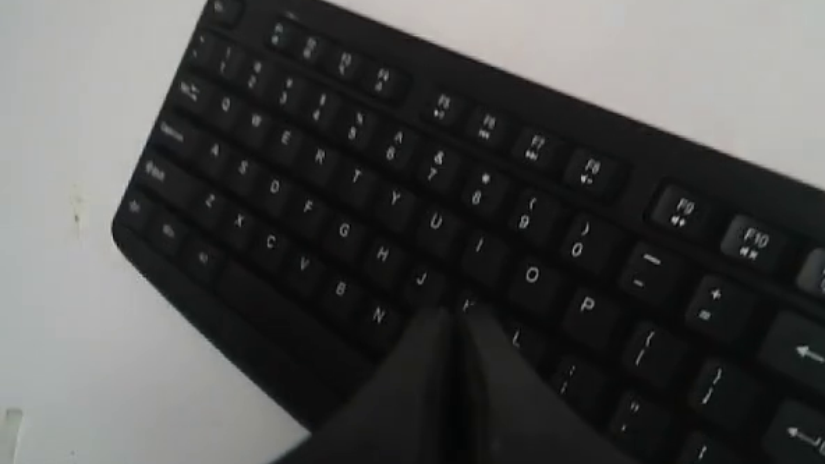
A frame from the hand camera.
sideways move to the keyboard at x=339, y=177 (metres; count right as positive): -0.04
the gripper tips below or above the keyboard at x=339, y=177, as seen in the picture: below
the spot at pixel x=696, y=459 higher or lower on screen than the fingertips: lower
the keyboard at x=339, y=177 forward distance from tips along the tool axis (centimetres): 14
